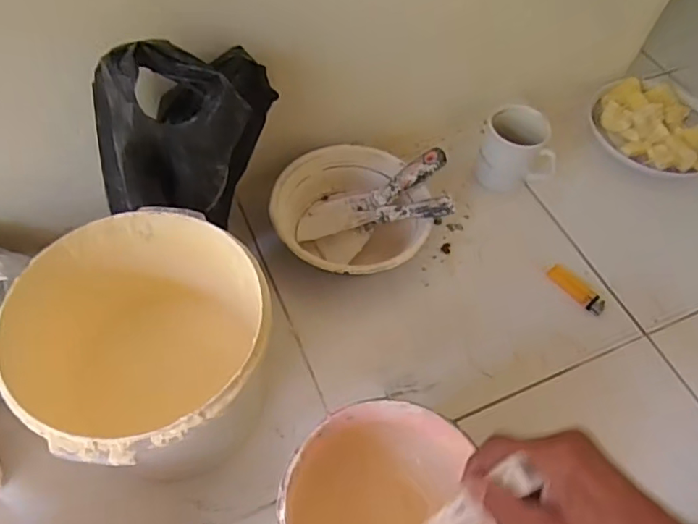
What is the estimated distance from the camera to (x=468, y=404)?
0.622 meters

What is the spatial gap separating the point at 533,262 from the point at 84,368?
1.824 feet

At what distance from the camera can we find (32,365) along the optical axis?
47.1cm

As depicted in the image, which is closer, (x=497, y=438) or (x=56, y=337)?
(x=497, y=438)

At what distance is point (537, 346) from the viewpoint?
671mm

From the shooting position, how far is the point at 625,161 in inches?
32.35

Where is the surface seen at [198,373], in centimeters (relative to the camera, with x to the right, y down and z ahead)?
(-16.1, 12.0, 58.6)

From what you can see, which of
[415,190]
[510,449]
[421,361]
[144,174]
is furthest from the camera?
[415,190]

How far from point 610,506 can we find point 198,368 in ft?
1.359

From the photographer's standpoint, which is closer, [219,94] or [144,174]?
[219,94]

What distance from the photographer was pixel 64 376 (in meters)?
0.496

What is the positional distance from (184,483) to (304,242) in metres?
0.315

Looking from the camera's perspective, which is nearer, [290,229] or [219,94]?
[219,94]

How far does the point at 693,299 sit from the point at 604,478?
0.608 m

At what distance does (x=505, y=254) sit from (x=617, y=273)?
0.747 ft

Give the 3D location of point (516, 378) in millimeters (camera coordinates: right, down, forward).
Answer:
(197, 137, 644)

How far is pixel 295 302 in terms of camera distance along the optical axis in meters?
0.677

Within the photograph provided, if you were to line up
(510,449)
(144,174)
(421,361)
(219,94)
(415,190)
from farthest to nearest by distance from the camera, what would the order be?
1. (415,190)
2. (421,361)
3. (144,174)
4. (219,94)
5. (510,449)

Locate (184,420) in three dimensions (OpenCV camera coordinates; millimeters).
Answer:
(-119, 115, 398)

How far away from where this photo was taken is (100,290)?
1.667ft

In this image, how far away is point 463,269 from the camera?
0.724 meters

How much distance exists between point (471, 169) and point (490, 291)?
20.5 centimetres

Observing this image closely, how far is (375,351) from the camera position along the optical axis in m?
0.651
